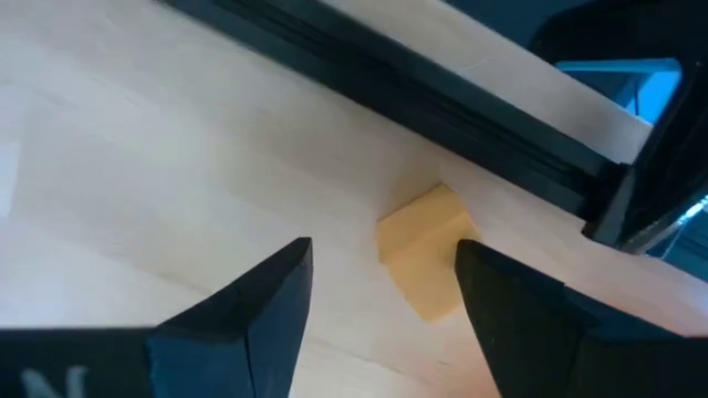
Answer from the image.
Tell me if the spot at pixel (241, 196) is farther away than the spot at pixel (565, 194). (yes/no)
yes

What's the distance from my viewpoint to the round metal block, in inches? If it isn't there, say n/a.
n/a

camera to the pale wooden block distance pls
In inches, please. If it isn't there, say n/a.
4.3

